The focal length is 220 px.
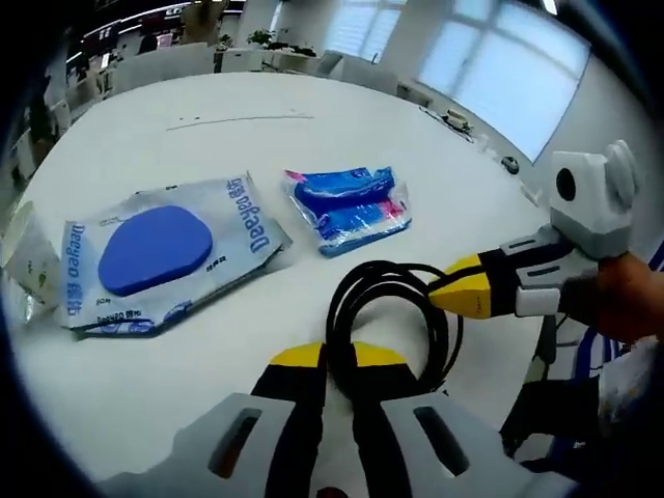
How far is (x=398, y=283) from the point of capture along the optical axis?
0.167 m

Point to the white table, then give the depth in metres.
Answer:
[208, 136], 0.252 metres

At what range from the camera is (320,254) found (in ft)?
0.612

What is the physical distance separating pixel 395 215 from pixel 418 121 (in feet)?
2.348

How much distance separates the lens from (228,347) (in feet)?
0.387

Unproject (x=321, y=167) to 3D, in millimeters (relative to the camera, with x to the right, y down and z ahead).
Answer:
(-22, -105, 272)

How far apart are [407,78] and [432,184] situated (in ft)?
8.856

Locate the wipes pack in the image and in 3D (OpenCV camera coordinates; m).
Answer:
(166, 255), at (-0.128, 0.006, 0.126)

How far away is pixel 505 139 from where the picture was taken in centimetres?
147.6

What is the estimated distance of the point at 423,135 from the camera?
1.947 feet

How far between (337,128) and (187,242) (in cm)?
35.4

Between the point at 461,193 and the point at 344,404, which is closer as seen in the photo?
the point at 344,404

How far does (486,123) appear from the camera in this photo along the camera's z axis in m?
1.580

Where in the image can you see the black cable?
(389,311)

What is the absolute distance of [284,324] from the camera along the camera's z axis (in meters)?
0.141

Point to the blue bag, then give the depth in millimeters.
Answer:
[348,208], 218 millimeters

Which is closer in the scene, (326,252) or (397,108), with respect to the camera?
(326,252)

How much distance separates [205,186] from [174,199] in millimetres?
34

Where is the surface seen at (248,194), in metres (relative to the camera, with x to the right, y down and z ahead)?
(-0.079, -0.047, 0.177)

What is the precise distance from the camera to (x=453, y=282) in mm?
136

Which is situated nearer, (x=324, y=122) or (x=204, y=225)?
(x=204, y=225)
